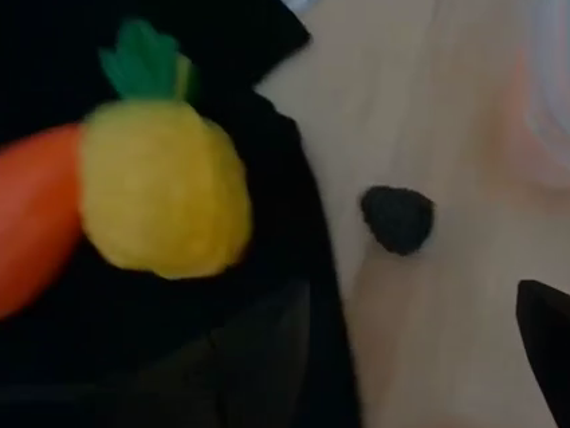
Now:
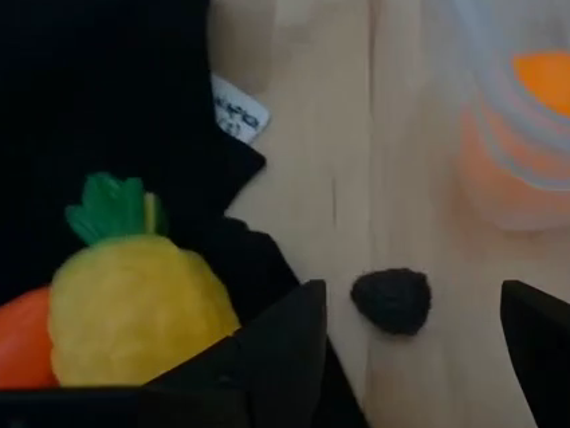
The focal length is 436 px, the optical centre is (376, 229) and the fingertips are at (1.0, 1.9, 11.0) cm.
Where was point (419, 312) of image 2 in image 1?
[417, 237]
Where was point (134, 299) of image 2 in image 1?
[155, 167]
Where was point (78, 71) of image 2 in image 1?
out of view
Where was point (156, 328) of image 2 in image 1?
[171, 197]
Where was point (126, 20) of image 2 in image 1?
out of view
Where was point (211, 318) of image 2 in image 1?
[221, 198]
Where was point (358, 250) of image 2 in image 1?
[378, 158]
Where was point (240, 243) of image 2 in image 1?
[264, 123]
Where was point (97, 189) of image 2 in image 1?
[133, 39]
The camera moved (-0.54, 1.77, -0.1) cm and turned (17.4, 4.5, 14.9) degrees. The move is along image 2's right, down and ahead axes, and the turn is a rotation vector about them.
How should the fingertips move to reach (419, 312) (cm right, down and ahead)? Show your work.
In image 1: (417, 237)
Lens distortion: small
Without the rotation = (417, 237) rotated by (-17.4, -4.5, -14.9) degrees = (402, 366)
Disparity in y = 366 - 312 = 54 px
Pixels from centre = 366 - 229 = 137 px
Depth = (focal length × move down - pixels from centre × move ahead) / disparity = (436 × 1.77 - 137 × (-0.1)) / 54 = (771.72 - (-13.7)) / 54 = 785.42 / 54 = 14.5 cm
Right of the camera = (x - centre x) × depth / focal length = (419 - 376) × 14.5 / 436 = 1.4 cm
Down from the camera = (y - centre y) × depth / focal length = (312 - 229) × 14.5 / 436 = 2.8 cm
From the fingertips = (right, down, depth) - fingertips = (1.4, 2.8, 14.5) - (1.0, 1.9, 11.0) = (0.4, 0.9, 3.5) cm
Would closing now pinch that exact spot? no
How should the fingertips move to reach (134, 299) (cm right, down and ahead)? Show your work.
In image 1: (155, 167)
Lens distortion: small
Without the rotation = (155, 167) rotated by (-17.4, -4.5, -14.9) degrees = (113, 368)
Disparity in y = 368 - 299 = 69 px
Pixels from centre = 368 - 229 = 139 px
Depth = (focal length × move down - pixels from centre × move ahead) / disparity = (436 × 1.77 - 139 × (-0.1)) / 69 = (771.72 - (-13.9)) / 69 = 785.62 / 69 = 11.4 cm
Right of the camera = (x - centre x) × depth / focal length = (134 - 376) × 11.4 / 436 = -6.3 cm
Down from the camera = (y - centre y) × depth / focal length = (299 - 229) × 11.4 / 436 = 1.8 cm
From the fingertips = (right, down, depth) - fingertips = (-6.3, 1.8, 11.4) - (1.0, 1.9, 11.0) = (-7.3, -0.1, 0.4) cm
Would closing now pinch that exact spot? no
